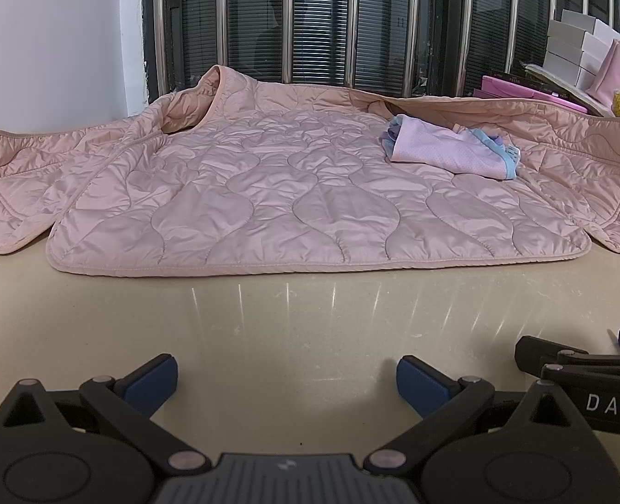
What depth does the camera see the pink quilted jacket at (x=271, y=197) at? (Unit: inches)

approximately 11.4 inches

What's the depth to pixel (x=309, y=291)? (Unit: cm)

approximately 20.2 centimetres

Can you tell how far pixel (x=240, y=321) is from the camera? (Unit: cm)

approximately 18.0 centimetres

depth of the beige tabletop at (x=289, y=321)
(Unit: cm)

approximately 18.1 centimetres

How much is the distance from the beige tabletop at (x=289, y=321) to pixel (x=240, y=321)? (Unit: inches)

approximately 1.1 inches

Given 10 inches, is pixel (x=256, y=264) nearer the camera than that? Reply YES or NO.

YES

